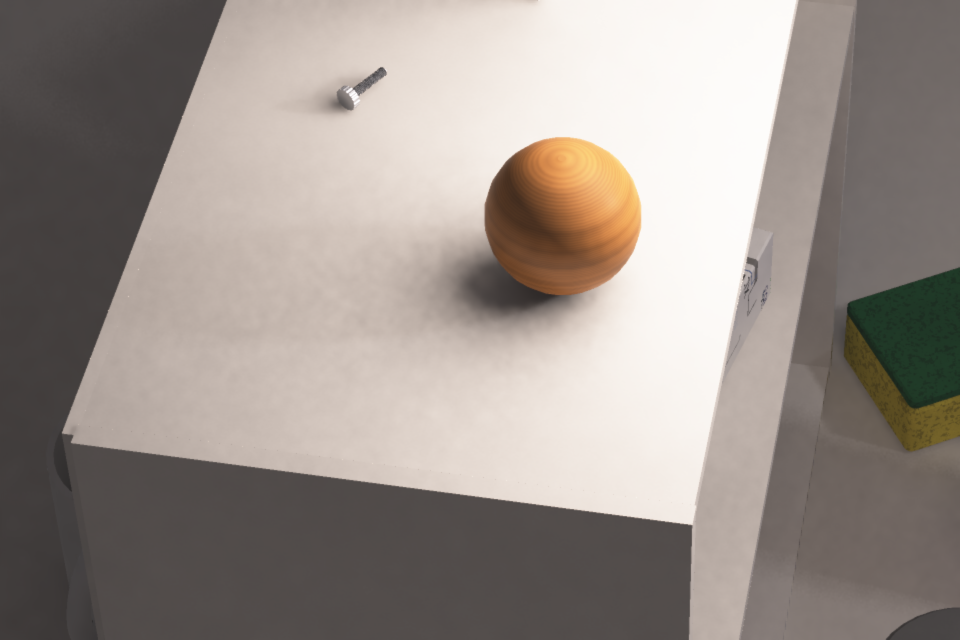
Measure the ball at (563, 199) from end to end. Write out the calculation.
Real size ≈ 4.2 cm
Edges: (563, 137), (563, 294)
Size in pixels = 294 - 137 = 157 px
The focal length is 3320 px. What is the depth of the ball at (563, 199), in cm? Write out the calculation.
Distance from the camera = focal length * real size / size in pixels = 3320 * 4.2 / 157 = 88.8 cm
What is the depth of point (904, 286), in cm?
145.0
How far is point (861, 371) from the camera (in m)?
1.450
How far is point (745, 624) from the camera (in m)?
1.357
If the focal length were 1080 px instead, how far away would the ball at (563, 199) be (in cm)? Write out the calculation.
Distance from the camera = focal length * real size / size in pixels = 1080 * 4.2 / 157 = 28.9 cm
